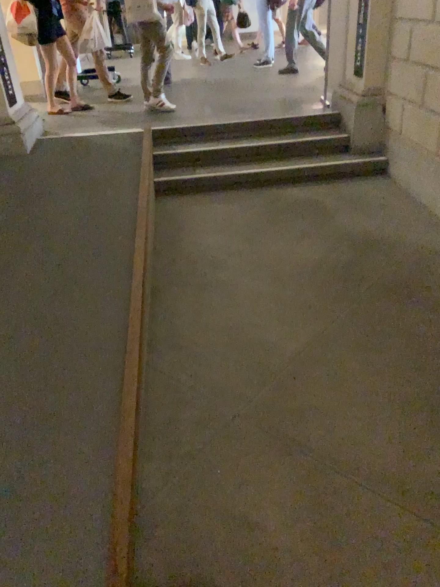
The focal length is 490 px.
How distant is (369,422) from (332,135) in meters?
3.34

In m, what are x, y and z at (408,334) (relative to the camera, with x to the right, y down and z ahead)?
(0.92, 0.23, 2.37)

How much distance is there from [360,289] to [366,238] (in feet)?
2.20

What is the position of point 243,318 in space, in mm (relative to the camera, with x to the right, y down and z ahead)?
(127, 168, 2580)

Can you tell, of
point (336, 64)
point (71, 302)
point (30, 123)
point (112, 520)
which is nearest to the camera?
point (112, 520)

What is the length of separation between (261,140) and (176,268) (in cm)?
211

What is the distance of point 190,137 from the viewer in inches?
184

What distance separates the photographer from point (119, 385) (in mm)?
1988

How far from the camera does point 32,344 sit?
225 centimetres

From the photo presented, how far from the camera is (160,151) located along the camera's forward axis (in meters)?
4.53

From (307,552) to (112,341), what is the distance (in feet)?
3.92

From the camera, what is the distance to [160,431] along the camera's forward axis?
1939 millimetres

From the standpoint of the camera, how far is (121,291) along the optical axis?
254 cm

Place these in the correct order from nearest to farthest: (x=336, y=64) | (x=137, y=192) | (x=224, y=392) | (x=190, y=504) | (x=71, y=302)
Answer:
(x=190, y=504)
(x=224, y=392)
(x=71, y=302)
(x=137, y=192)
(x=336, y=64)

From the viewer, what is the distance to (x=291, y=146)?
15.3ft

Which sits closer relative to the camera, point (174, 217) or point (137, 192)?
point (137, 192)

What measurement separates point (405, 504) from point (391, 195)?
291cm

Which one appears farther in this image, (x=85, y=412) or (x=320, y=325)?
(x=320, y=325)

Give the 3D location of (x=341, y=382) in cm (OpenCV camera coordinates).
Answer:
(53, 42, 212)

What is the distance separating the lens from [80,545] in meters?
1.48

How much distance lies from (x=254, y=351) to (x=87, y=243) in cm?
130

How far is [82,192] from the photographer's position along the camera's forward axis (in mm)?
3562

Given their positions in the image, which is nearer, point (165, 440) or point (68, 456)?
point (68, 456)
